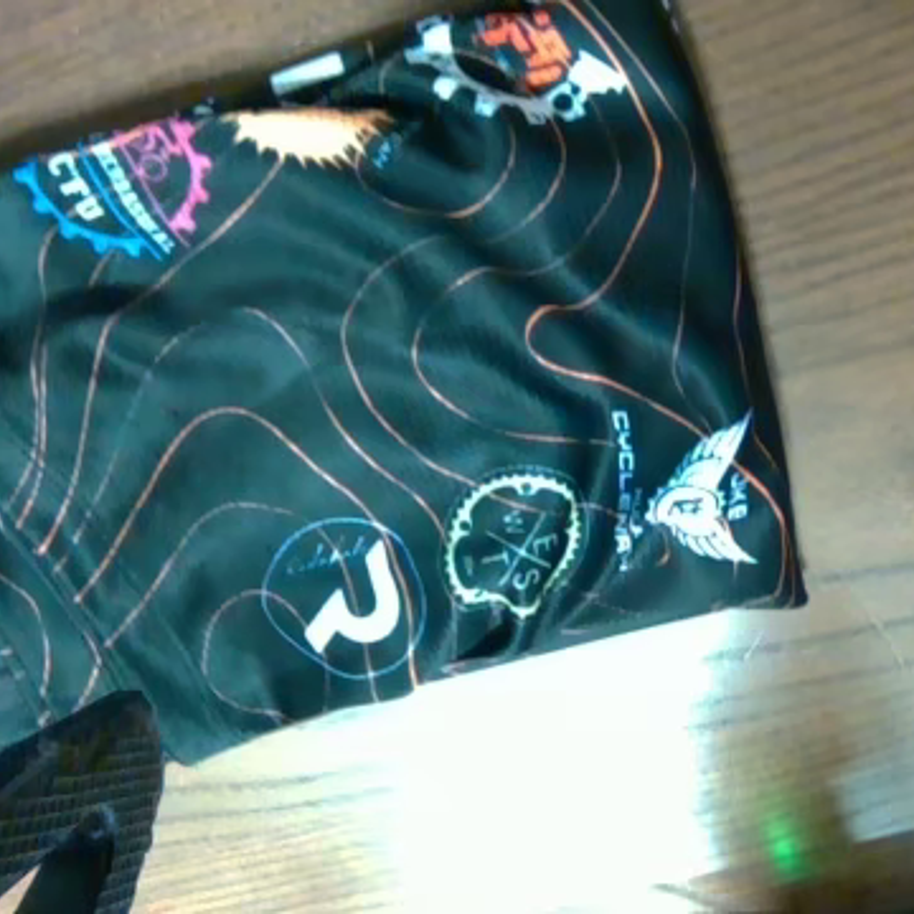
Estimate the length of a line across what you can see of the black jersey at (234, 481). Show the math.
True size ≈ 16.3 cm
Endpoints: (142, 124), (296, 719)
Size in pixels = sqrt((296 - 142)^2 + (719 - 124)^2) = 615 px
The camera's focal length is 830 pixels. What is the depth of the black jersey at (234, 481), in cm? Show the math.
Distance from the camera = focal length * true size / size in pixels = 830 * 16.3 / 615 = 22.0 cm
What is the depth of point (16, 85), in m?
0.192
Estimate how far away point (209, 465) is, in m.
0.216
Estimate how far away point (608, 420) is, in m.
0.210
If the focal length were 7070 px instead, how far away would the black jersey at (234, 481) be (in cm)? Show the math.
Distance from the camera = focal length * true size / size in pixels = 7070 * 16.3 / 615 = 187.4 cm
